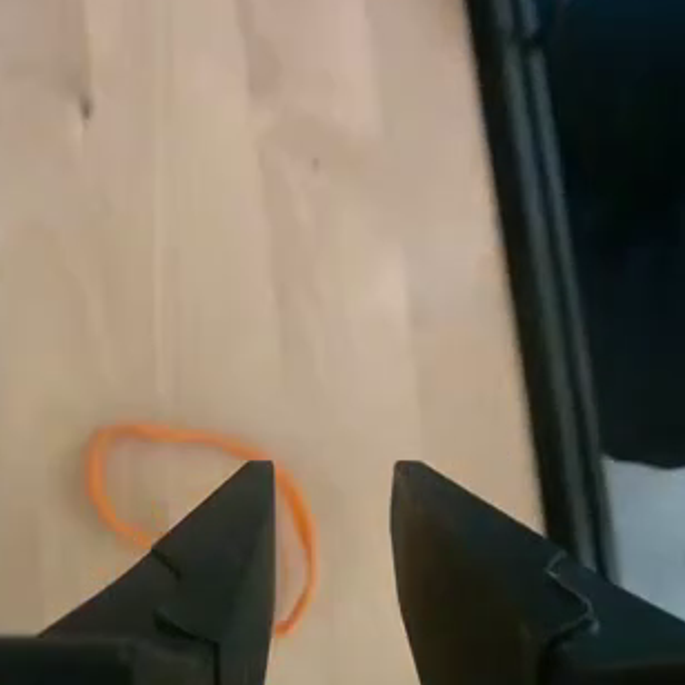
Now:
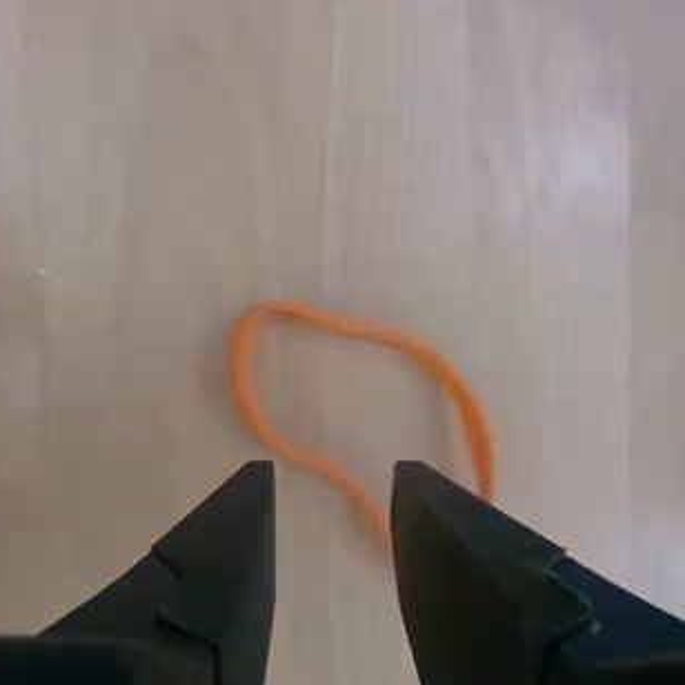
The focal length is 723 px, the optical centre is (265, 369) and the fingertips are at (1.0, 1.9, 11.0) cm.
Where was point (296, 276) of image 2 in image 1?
[137, 401]
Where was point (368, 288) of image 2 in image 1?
[197, 404]
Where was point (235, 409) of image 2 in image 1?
[93, 511]
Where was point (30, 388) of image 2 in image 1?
out of view
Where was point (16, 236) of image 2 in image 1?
out of view
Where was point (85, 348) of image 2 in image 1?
out of view
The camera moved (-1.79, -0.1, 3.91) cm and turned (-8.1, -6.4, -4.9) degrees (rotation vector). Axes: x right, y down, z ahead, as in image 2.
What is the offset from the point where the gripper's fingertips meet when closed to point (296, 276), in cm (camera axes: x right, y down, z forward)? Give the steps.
Same point in image 1: (137, 401)
Lens distortion: small
Corrected for the turn = (137, 401) rotated by (8.1, 6.4, 4.9) degrees = (221, 291)
Parallax in x = 221 - 296 = -75 px
Pixels from centre = 221 - 265 = -44 px
Depth = (focal length * move right - pixels from centre * move ahead) / parallax = (723 * (-1.79) - (-44) * 3.91) / (-75) = (-1294.17 - (-172.04)) / (-75) = -1122.13 / (-75) = 15.0 cm
Right of the camera = (x - centre x) * depth / focal length = (296 - 265) * 15.0 / 723 = 0.6 cm
Down from the camera = (y - centre y) * depth / focal length = (276 - 369) * 15.0 / 723 = -1.9 cm
From the fingertips = (right, down, depth) - fingertips = (0.6, -1.9, 15.0) - (1.0, 1.9, 11.0) = (-0.4, -3.8, 4.0) cm
Between the fingers? no
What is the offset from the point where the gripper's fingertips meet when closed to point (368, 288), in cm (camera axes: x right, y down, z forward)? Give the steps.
Same point in image 1: (197, 404)
Lens distortion: small
Corrected for the turn = (197, 404) rotated by (8.1, 6.4, 4.9) degrees = (280, 299)
Parallax in x = 280 - 368 = -88 px
Pixels from centre = 280 - 265 = 15 px
Depth = (focal length * move right - pixels from centre * move ahead) / parallax = (723 * (-1.79) - 15 * 3.91) / (-88) = (-1294.17 - 58.65) / (-88) = -1352.82 / (-88) = 15.4 cm
Right of the camera = (x - centre x) * depth / focal length = (368 - 265) * 15.4 / 723 = 2.2 cm
Down from the camera = (y - centre y) * depth / focal length = (288 - 369) * 15.4 / 723 = -1.7 cm
From the fingertips = (right, down, depth) - fingertips = (2.2, -1.7, 15.4) - (1.0, 1.9, 11.0) = (1.2, -3.6, 4.4) cm
Between the fingers? no
